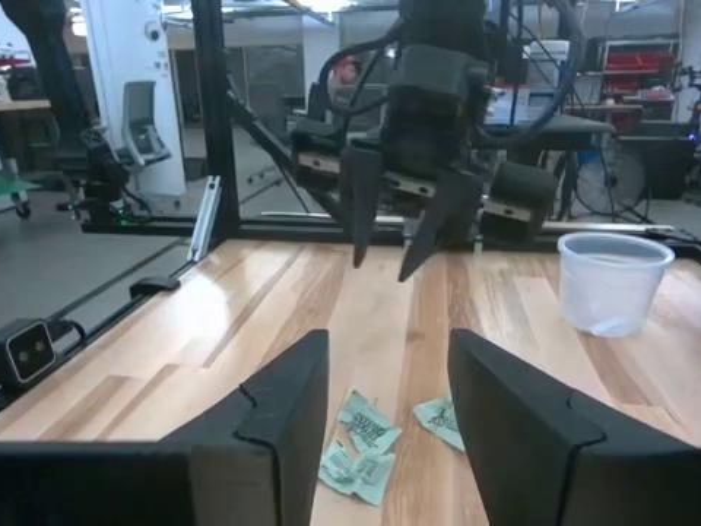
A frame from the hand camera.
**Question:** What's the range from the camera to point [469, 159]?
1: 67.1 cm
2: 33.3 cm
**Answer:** 2

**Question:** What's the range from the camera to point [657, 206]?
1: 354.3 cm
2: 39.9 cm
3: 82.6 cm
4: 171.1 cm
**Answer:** 1

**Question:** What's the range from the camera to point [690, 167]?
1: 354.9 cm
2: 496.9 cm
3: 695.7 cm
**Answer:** 1

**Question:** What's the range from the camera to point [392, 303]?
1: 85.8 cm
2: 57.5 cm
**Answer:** 2

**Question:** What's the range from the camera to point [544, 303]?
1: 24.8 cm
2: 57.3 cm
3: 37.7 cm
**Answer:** 2

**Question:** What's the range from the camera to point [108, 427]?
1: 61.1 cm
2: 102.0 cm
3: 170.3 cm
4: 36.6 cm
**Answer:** 4

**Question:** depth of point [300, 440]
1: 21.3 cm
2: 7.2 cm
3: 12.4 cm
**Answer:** 2

